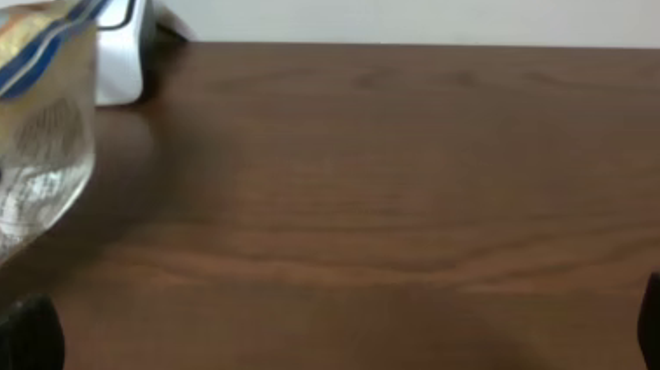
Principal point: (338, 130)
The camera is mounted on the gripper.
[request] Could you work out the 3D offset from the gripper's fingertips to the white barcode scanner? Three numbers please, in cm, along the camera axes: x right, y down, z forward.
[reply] [-17.7, -12.2, 38.1]
